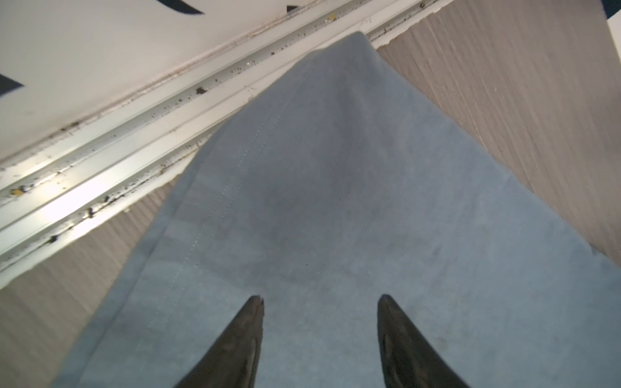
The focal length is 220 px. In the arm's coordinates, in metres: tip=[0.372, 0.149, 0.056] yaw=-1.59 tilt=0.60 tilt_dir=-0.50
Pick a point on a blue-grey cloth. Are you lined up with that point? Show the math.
Blue-grey cloth: at (341, 199)
Where the gripper would land if lowered straight down: (294, 278)
Offset right in the image ≈ 0.031 m
Offset up in the image ≈ 0.045 m
Image right, in the arm's axes = (cos(yaw), sin(yaw)) = (cos(-1.59), sin(-1.59)) = (-0.019, -1.000)
Image up, in the arm's axes = (-sin(yaw), cos(yaw)) = (1.000, -0.019)
Move = offset right × image right + offset up × image up = 0.031 × (-0.019, -1.000) + 0.045 × (1.000, -0.019) = (0.044, -0.032) m
New position = tip + move = (0.372, 0.149) + (0.044, -0.032) = (0.416, 0.117) m
Length of the move = √(0.044² + (-0.032)²) = 0.054 m
Lined up (within 0.02 m)? 0.054 ≥ 0.02, so no
